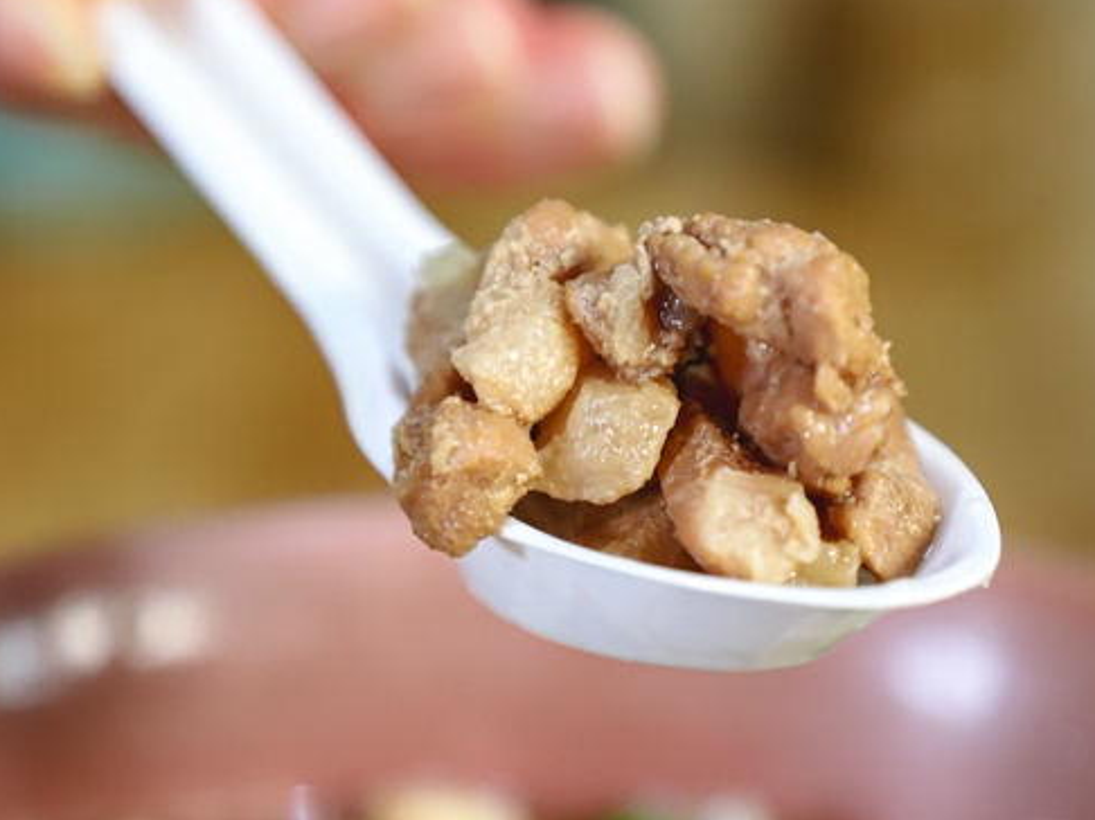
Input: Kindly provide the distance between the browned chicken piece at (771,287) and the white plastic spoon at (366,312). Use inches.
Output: roughly 2.2in
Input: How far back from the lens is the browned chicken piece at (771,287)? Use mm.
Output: roughly 201mm
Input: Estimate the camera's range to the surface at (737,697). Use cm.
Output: roughly 27.5cm
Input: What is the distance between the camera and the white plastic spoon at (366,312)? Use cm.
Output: roughly 24.6cm
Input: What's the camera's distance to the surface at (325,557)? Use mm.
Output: roughly 272mm
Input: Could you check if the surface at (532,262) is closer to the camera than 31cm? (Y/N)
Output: Y
